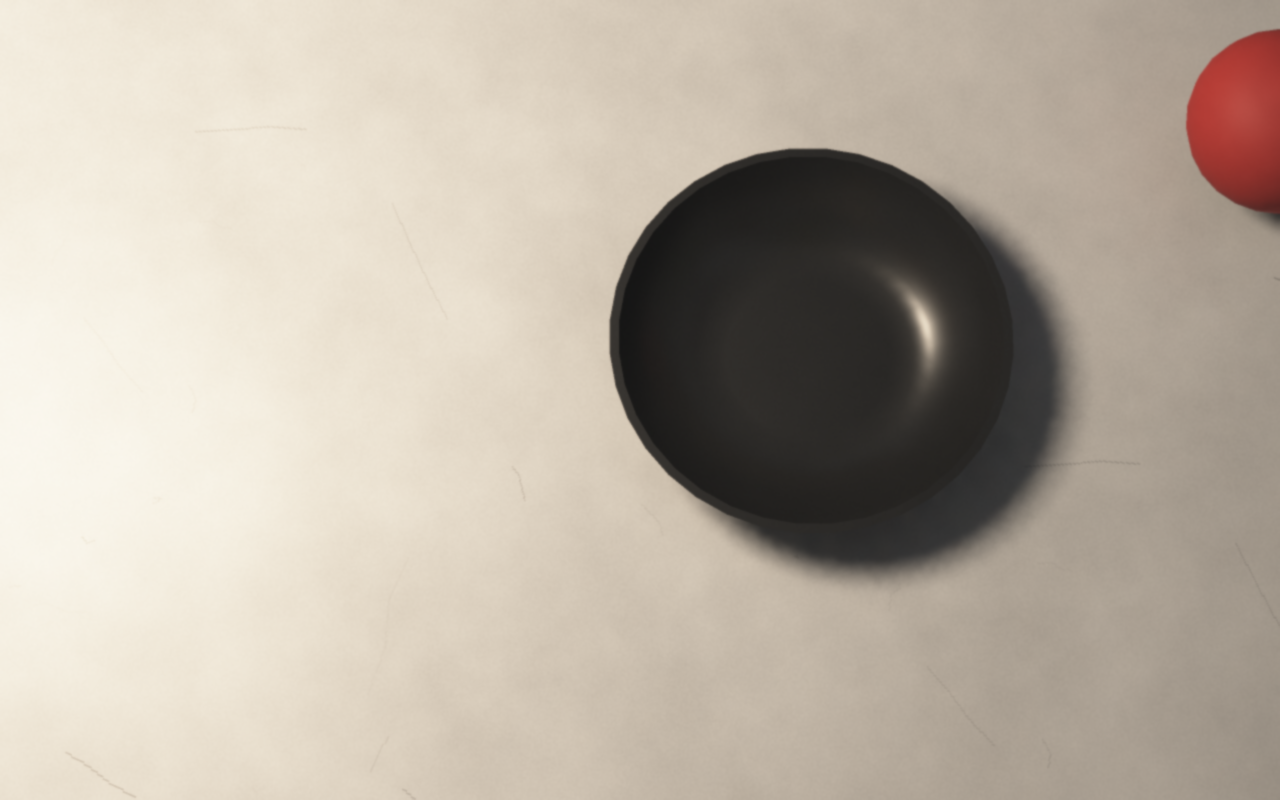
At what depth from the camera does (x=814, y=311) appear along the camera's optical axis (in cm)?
93.3

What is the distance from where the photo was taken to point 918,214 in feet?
3.041

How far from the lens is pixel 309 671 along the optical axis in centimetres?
90.3

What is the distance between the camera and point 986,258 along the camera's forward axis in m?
0.915

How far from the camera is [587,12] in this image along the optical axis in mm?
968

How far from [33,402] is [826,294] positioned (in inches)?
10.34

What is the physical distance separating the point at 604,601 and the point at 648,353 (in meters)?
0.081

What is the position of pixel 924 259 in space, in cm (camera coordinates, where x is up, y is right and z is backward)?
(4.6, 9.3, -93.0)

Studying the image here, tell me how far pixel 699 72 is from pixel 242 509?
8.40 inches

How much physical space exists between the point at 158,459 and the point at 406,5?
17.8 cm

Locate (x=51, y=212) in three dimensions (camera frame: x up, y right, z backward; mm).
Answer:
(63, -197, -947)

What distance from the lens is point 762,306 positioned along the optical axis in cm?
93.4

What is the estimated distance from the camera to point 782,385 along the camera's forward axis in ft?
3.039

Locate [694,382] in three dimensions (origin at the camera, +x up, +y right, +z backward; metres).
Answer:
(0.006, 0.018, -0.925)

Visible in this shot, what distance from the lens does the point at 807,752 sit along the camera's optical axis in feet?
2.940

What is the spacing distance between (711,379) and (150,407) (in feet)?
0.603

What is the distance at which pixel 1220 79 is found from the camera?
0.912 meters

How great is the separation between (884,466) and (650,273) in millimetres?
98
